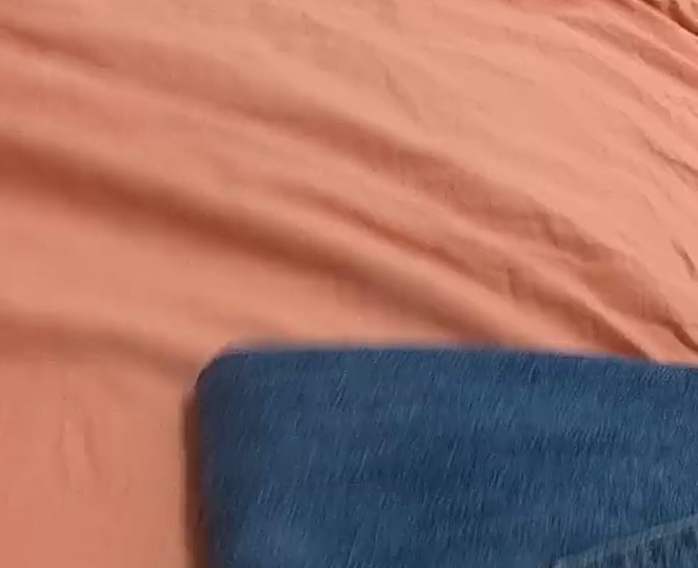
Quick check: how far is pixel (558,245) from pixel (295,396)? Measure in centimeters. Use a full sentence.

Pixel (558,245) and pixel (295,396) are 18.6 centimeters apart.

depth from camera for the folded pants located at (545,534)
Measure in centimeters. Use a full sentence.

From the lens, the folded pants located at (545,534) is about 19.5 centimeters away.

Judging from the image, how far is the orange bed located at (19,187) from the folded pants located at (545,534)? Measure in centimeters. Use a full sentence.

Between the orange bed located at (19,187) and the folded pants located at (545,534), the distance is 22.2 centimeters.

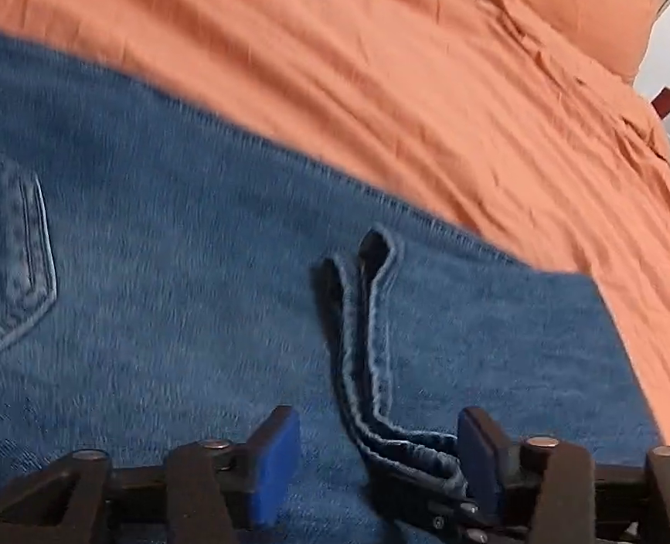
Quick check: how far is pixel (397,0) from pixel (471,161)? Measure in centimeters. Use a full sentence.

Pixel (397,0) and pixel (471,161) are 31.6 centimeters apart.

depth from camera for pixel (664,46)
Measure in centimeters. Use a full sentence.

From the lens, pixel (664,46) is about 168.2 centimeters away.

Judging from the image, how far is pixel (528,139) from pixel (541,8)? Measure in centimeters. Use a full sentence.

Between pixel (528,139) and pixel (541,8), the distance is 66.1 centimeters.

